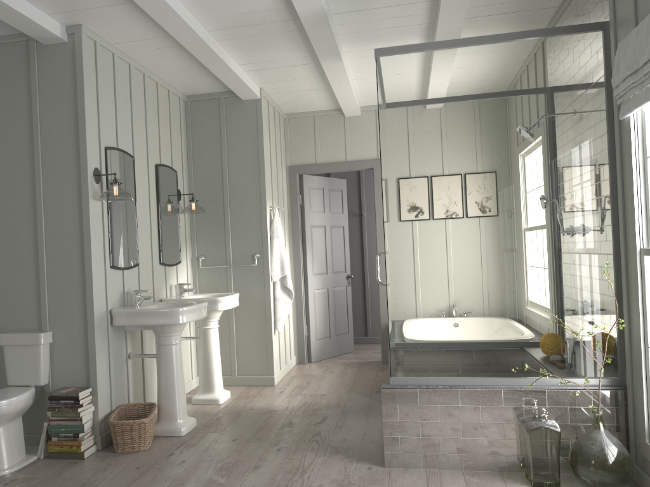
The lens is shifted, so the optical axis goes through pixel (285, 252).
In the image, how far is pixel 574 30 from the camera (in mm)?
2947

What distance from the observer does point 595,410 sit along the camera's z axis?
2.75 meters

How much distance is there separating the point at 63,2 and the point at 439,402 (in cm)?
318

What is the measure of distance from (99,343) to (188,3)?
2231 mm

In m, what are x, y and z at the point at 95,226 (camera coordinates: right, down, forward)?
(-1.26, -0.17, 3.73)

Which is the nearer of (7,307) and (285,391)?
(7,307)

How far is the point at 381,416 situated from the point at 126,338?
6.38 ft

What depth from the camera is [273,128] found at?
224 inches

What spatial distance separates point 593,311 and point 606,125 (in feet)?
3.20

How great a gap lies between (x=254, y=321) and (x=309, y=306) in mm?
1122

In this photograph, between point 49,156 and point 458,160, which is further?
point 49,156

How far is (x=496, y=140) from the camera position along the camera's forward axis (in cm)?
305

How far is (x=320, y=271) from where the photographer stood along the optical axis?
21.0 feet

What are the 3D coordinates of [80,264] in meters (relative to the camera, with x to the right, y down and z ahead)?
(-1.35, 0.08, 3.68)

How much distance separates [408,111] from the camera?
315cm

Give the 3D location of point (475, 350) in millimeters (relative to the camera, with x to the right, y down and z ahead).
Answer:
(1041, 542, 3077)

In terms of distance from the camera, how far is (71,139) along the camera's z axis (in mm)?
3691

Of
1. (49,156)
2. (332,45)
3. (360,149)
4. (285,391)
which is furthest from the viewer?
(360,149)

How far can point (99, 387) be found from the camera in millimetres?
3669

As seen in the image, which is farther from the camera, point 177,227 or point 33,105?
point 177,227

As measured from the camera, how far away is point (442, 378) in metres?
3.10

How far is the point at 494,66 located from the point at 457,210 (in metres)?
0.80

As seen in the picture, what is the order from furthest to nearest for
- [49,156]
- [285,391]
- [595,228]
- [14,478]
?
[285,391] → [49,156] → [14,478] → [595,228]
